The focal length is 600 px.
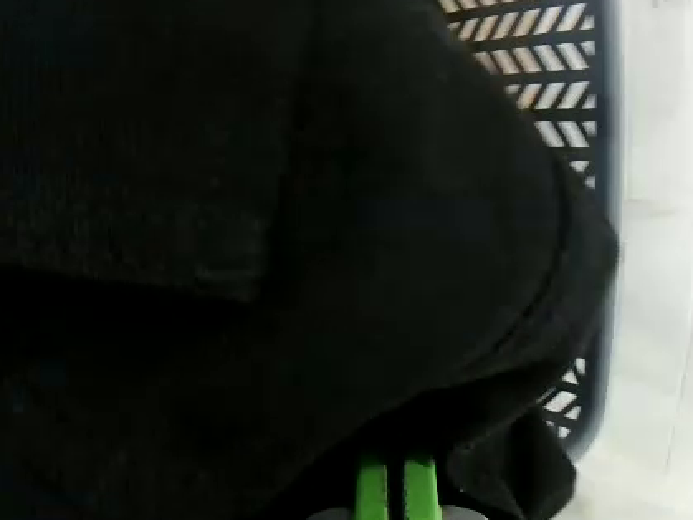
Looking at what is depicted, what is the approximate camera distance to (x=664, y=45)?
119.7 cm

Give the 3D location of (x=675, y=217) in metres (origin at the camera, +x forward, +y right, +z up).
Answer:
(1.226, 0.750, 0.103)

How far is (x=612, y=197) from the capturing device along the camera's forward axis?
0.770 feet

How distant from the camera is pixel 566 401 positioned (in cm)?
26.1

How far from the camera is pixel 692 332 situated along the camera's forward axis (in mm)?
1208

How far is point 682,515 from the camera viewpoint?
4.000 ft

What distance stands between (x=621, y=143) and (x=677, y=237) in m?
1.187

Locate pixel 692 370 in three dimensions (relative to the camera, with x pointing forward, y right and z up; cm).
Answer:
(120.8, 79.7, -25.0)

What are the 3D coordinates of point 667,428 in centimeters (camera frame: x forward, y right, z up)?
(126.2, 77.2, -40.3)

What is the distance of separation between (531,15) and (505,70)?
30mm

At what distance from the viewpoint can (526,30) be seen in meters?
0.255

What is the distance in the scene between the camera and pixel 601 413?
0.254 meters

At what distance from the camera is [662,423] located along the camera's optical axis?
127.5 cm

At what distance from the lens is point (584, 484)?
1.464 metres

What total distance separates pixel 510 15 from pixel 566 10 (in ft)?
0.103
